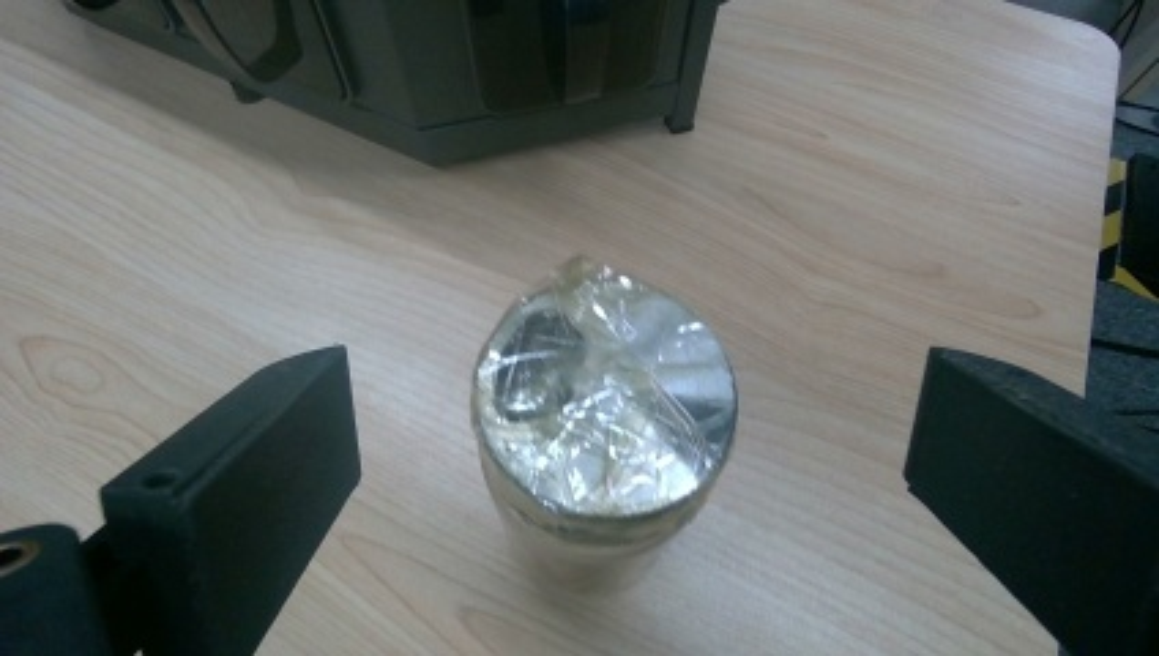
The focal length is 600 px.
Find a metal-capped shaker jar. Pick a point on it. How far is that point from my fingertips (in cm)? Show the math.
Where the fingertips would meet: at (625, 362), depth: about 11.2 cm
Metal-capped shaker jar: at (605, 389), depth: about 11.1 cm
Forward = object depth - fingertip depth = 11.1 - 11.2 = -0.1 cm
Right of the fingertips: about -0.4 cm
Down from the fingertips: about 0.5 cm
Distance = sqrt(forward^2 + right^2 + down^2) = sqrt((-0.1)^2 + (-0.4)^2 + 0.5^2) = 0.6 cm
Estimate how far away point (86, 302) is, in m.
0.23
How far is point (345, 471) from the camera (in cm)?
8.8
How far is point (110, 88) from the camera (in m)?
0.30
